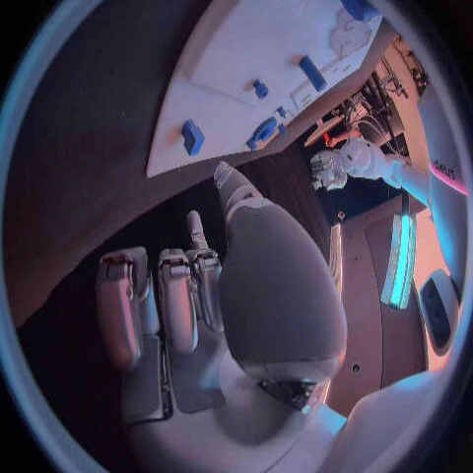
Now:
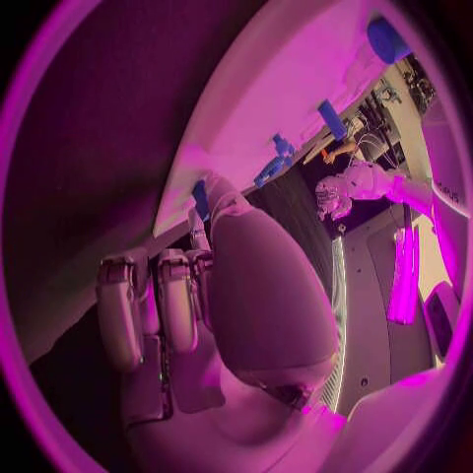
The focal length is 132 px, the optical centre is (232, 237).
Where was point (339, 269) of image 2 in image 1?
[336, 256]
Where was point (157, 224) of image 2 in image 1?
[149, 165]
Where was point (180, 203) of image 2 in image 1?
[172, 143]
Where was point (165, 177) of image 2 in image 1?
[157, 114]
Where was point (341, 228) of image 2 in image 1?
[340, 215]
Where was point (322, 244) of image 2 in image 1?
[321, 229]
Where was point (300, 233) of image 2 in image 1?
[298, 214]
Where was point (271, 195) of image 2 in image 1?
[270, 174]
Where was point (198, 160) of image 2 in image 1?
[186, 99]
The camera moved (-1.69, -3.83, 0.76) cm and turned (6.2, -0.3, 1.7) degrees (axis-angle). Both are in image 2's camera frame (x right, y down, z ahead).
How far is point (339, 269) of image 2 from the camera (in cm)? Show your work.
Match in image 1: (336, 256)
Lens distortion: too large to triangulate
Estimated depth ≈ 186.6 cm
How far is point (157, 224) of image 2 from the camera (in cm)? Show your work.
Match in image 1: (149, 165)
Lens distortion: too large to triangulate
Estimated depth ≈ 12.3 cm
